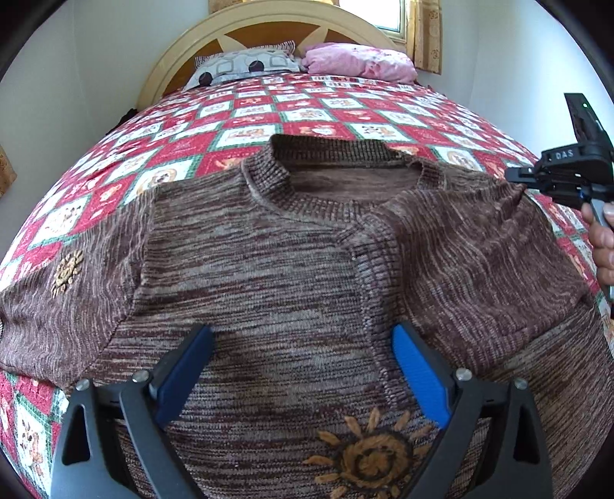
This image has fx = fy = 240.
greater camera distance (the surface at x=216, y=205, the surface at x=282, y=268):
the surface at x=216, y=205
the surface at x=308, y=85 depth from viewpoint:
60 centimetres
straight-line distance the surface at x=104, y=179 to the surface at x=308, y=85:
64 centimetres
the surface at x=259, y=132 depth value:
28 centimetres
the surface at x=446, y=217 or the surface at x=104, y=179 in front:
the surface at x=446, y=217
the surface at x=240, y=375 range from camera:
10 centimetres
